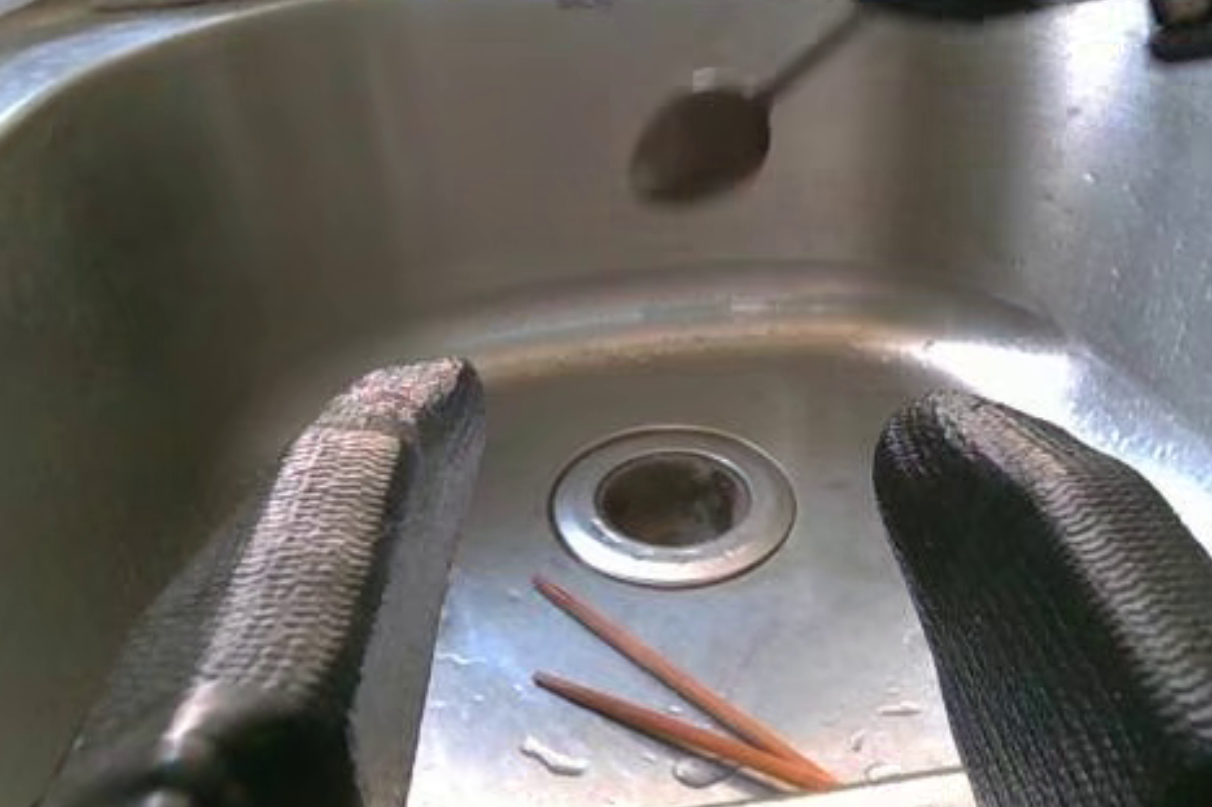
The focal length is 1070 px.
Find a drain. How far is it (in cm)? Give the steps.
Location: (668, 496)
Opposite edges: (554, 507), (792, 507)
Apparent size = 792 - 554 = 238 px
Physical size: about 10.1 cm
Distance from the camera = focal length * physical size / apparent size = 1070 * 10.1 / 238 = 45.4 cm
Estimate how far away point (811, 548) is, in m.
0.427
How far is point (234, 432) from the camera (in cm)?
42.9
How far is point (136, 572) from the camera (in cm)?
33.7
